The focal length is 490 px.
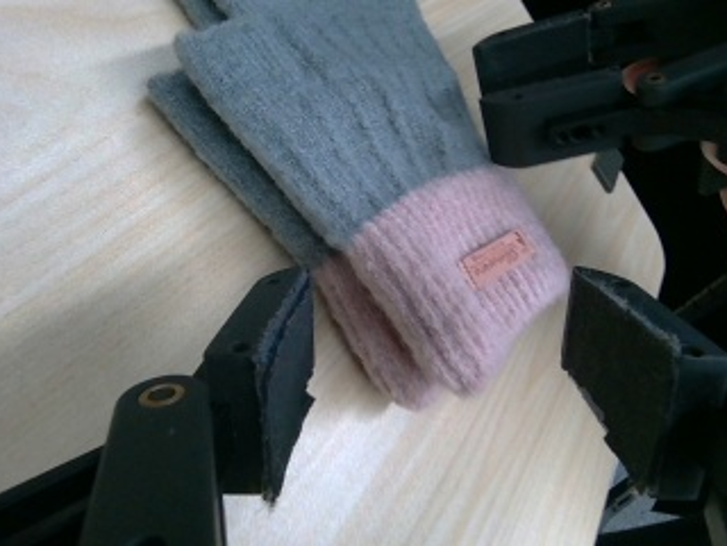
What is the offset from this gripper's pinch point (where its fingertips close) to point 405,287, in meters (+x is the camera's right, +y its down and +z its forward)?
(-0.006, -0.004, 0.022)

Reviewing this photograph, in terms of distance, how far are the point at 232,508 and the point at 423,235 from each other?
0.278 ft

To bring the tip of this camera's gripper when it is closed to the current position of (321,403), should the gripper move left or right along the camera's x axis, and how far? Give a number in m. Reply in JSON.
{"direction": "left", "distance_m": 0.029}

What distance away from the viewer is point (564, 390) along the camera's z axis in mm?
211

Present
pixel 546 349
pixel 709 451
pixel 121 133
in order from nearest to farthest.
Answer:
pixel 709 451, pixel 121 133, pixel 546 349

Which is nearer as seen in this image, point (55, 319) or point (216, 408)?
point (216, 408)

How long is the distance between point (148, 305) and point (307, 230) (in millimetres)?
45

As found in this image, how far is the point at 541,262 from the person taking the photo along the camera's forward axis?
0.158 m

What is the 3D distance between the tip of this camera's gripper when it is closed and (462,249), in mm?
37

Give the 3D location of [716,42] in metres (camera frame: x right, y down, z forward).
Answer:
(0.118, -0.077, 0.155)

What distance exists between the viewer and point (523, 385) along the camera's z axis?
0.195m

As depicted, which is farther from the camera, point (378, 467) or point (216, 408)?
point (378, 467)

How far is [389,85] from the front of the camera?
16.1 cm

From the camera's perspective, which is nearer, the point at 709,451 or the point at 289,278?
the point at 709,451

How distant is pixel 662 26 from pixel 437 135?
0.087 m

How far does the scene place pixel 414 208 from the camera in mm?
144

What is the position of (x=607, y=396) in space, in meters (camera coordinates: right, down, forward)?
(0.043, 0.022, 0.083)

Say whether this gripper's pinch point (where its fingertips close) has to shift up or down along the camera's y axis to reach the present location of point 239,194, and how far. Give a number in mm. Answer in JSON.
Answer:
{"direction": "up", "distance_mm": 29}

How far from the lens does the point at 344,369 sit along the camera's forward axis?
148 millimetres

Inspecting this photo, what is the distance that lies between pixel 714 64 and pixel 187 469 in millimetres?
147

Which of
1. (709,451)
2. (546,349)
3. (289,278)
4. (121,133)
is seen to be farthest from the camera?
(546,349)

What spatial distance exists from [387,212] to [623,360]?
0.079 m

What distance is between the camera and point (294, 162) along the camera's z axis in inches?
5.33

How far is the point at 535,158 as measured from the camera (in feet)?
0.492

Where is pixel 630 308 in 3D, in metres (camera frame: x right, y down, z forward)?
(0.044, 0.006, 0.077)

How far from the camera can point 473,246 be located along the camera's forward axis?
14.7 centimetres
